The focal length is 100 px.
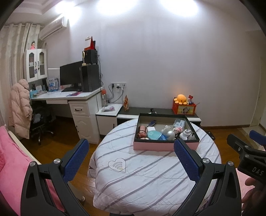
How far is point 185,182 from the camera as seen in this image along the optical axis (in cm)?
23.0

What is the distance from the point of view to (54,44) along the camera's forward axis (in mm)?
1384

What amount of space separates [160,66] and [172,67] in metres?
0.184

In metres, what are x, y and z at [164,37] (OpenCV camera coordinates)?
(0.505, -1.056, 1.177)

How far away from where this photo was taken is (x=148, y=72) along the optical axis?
4.657 feet

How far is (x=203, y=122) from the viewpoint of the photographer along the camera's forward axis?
156.0 centimetres

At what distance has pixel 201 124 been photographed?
1583mm

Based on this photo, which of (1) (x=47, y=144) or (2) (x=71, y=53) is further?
(2) (x=71, y=53)

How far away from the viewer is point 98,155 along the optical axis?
0.367 m

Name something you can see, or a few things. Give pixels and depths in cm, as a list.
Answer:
- pink box (166, 146): 37.1 cm

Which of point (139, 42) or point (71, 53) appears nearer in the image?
point (139, 42)

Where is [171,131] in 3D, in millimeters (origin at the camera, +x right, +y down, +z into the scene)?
(183, 99, 426)

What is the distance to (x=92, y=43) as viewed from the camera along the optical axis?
1129 mm

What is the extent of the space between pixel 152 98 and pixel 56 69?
200.5 centimetres

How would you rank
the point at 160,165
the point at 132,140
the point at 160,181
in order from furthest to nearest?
the point at 132,140 → the point at 160,165 → the point at 160,181

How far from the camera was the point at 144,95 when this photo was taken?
1552mm

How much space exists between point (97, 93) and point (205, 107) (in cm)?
180.3

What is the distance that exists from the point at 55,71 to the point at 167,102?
226.4 cm
